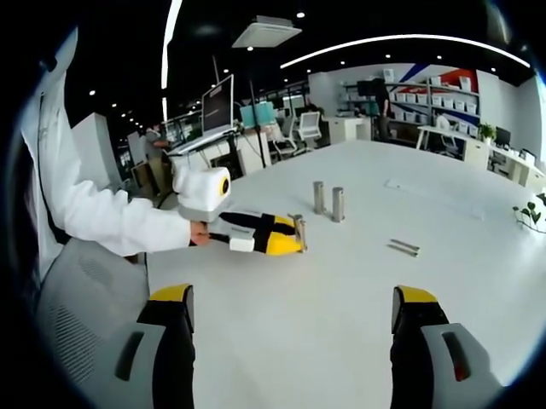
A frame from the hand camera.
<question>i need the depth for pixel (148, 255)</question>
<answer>Looks like 310 mm.</answer>
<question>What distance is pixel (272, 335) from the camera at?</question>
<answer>Looks like 163 mm.</answer>
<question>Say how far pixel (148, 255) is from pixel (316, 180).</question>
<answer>About 488 mm.</answer>
